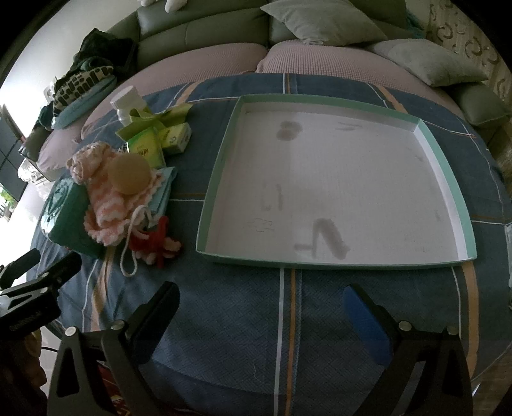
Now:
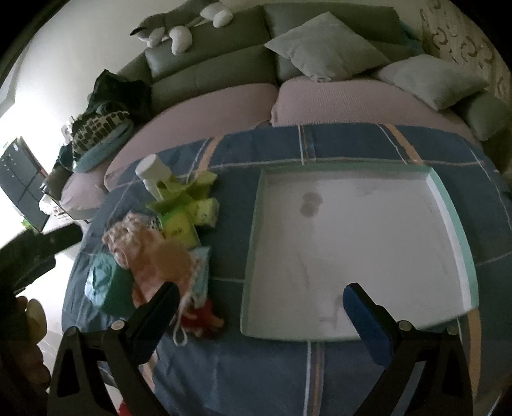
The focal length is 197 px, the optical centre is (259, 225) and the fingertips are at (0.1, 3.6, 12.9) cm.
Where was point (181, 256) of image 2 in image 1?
[141, 169]
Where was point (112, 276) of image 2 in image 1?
[67, 195]
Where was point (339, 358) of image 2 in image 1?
[317, 288]
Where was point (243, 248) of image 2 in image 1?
[210, 169]
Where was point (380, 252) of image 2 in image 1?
[363, 184]
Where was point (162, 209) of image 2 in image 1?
[131, 134]
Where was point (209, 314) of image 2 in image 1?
[163, 235]
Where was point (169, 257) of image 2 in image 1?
[127, 168]
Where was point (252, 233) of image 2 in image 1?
[221, 147]
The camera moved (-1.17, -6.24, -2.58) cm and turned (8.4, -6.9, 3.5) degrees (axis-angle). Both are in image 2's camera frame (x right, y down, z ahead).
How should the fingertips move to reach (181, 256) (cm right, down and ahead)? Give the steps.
Same point in image 1: (141, 169)
Lens distortion: too large to triangulate
Estimated depth ≈ 23.0 cm
Right of the camera ≈ -9.8 cm
Down from the camera ≈ 3.9 cm
Offset = (right, down, depth) - fingertips = (-9.8, 3.9, 23.0) - (0.1, 3.6, 12.9) = (-9.9, 0.3, 10.1) cm
Between the fingers? no
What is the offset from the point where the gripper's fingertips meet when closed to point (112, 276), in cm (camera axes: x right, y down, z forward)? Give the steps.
Same point in image 1: (67, 195)
Lens distortion: too large to triangulate
Estimated depth ≈ 19.6 cm
Right of the camera ≈ -19.0 cm
Down from the camera ≈ 6.6 cm
Offset = (right, down, depth) - fingertips = (-19.0, 6.6, 19.6) - (0.1, 3.6, 12.9) = (-19.1, 3.0, 6.7) cm
Between the fingers? no
